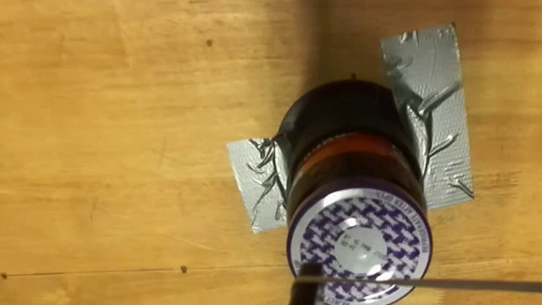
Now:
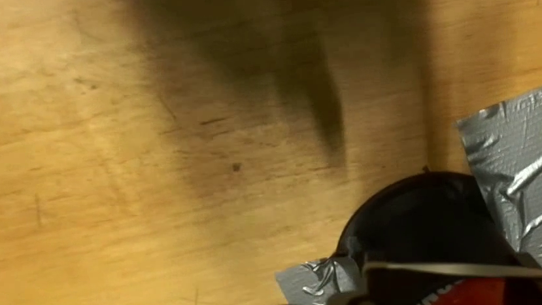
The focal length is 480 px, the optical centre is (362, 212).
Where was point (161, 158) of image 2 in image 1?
[155, 23]
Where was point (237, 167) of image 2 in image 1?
[210, 43]
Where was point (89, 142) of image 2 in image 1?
[108, 0]
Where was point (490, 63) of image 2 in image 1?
out of view
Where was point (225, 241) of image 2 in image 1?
[192, 105]
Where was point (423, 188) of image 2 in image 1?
[349, 89]
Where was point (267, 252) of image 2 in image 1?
[223, 123]
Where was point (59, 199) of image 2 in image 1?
[78, 42]
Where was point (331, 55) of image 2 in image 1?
out of view
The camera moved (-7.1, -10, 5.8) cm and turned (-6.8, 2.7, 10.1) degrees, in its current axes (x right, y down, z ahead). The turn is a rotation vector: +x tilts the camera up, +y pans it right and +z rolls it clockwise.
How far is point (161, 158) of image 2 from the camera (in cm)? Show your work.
In image 1: (155, 23)
Lens distortion: small
Corrected for the turn = (155, 23) rotated by (6.8, -2.7, -10.1) degrees = (78, -6)
Parallax in y = -6 − 158 = -164 px
Pixels from centre = -6 − 212 = -218 px
Depth = (focal length × move down − pixels from centre × move ahead) / parallax = (480 × (-10) − (-218) × 5.8) / (-164) = (-4800 − (-1264.4)) / (-164) = -3535.6 / (-164) = 21.6 cm
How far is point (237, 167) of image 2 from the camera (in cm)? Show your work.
In image 1: (210, 43)
Lens distortion: small
Corrected for the turn = (210, 43) rotated by (6.8, -2.7, -10.1) degrees = (142, 6)
Parallax in y = 6 − 167 = -161 px
Pixels from centre = 6 − 212 = -206 px
Depth = (focal length × move down − pixels from centre × move ahead) / parallax = (480 × (-10) − (-206) × 5.8) / (-161) = (-4800 − (-1194.8)) / (-161) = -3605.2 / (-161) = 22.4 cm
